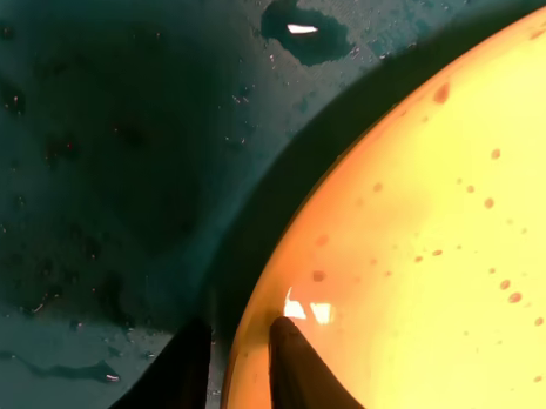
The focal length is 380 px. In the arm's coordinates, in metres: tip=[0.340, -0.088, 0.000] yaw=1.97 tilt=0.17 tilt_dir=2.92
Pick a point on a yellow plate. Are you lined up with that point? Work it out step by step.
Yellow plate: at (438, 279)
Where the gripper would land: (235, 327)
Gap right in the image: about 0.054 m
Gap up in the image: about 0.010 m
Image right, in the arm's axes = (cos(yaw), sin(yaw)) = (cos(1.97), sin(1.97)) = (-0.389, 0.921)
Image up, in the arm's axes = (-sin(yaw), cos(yaw)) = (-0.921, -0.389)
Move = gap right * image right + gap up * image up = 0.054 * (-0.389, 0.921) + 0.010 * (-0.921, -0.389) = (-0.030, 0.046) m
Goal = tip + move = (0.340, -0.088) + (-0.030, 0.046) = (0.310, -0.042) m
Distance to move = sqrt((-0.030)^2 + 0.046^2) = 0.055 m
Lined up (within 0.02 m)? 0.055 >= 0.02, so no
